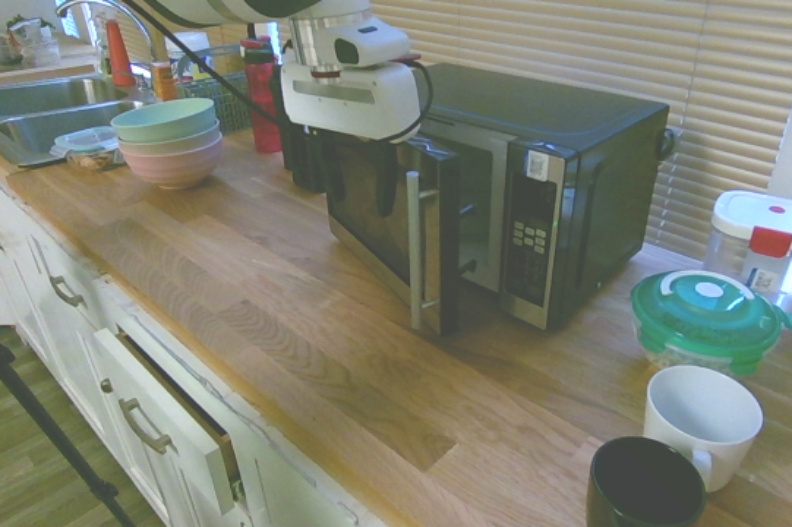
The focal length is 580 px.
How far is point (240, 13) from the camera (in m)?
0.514
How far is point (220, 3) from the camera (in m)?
0.509
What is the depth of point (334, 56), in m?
0.580
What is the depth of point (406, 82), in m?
0.584
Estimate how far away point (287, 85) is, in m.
0.686
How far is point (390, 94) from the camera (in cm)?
57.2
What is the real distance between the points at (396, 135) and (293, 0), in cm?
15.7
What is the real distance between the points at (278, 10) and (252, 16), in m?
0.027
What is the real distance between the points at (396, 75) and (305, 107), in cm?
15.6
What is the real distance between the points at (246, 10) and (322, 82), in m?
0.144
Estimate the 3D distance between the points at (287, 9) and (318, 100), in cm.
15.2
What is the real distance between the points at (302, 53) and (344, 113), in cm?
7.5
